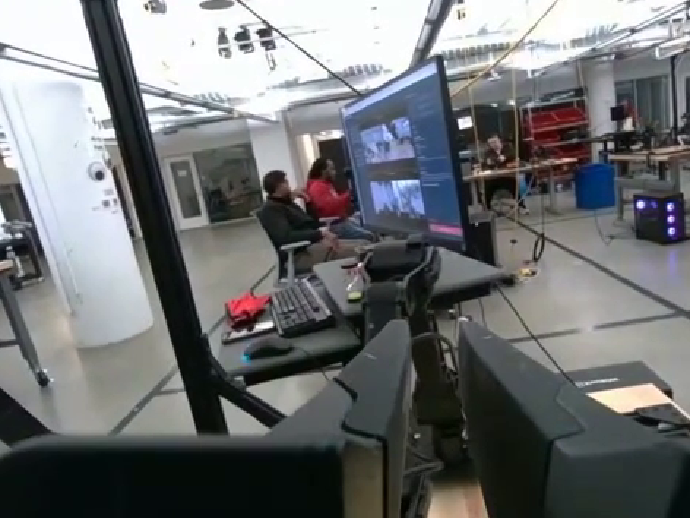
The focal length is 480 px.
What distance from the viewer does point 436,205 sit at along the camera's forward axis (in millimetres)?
1142

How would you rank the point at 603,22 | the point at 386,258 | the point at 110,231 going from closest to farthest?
1. the point at 386,258
2. the point at 110,231
3. the point at 603,22

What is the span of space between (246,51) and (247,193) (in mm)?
1651

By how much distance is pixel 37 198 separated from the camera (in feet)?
13.199

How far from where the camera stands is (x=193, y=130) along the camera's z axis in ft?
19.060

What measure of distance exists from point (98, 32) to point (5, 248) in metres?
5.565

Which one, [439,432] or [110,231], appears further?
[110,231]

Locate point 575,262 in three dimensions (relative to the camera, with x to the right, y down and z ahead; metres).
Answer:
(2.316, 0.037, 4.578)

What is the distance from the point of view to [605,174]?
19.583 feet

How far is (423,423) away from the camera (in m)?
0.722

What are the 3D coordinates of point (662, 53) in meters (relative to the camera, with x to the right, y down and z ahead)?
(3.872, -2.506, 5.417)

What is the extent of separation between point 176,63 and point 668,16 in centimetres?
568.6

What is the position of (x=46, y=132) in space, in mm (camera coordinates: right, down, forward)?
(-2306, -981, 3895)

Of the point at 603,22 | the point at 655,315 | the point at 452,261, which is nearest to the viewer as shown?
the point at 452,261

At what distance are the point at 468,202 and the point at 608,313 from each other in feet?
9.362

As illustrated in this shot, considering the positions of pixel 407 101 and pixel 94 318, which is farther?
pixel 94 318

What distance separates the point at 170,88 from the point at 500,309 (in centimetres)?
415.6

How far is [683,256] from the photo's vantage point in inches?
162.68

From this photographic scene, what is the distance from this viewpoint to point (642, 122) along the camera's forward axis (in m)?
5.699

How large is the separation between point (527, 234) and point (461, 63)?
7.250 ft

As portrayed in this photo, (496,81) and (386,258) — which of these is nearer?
(386,258)

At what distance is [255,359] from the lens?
3.991ft

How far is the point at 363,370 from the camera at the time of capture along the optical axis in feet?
0.263
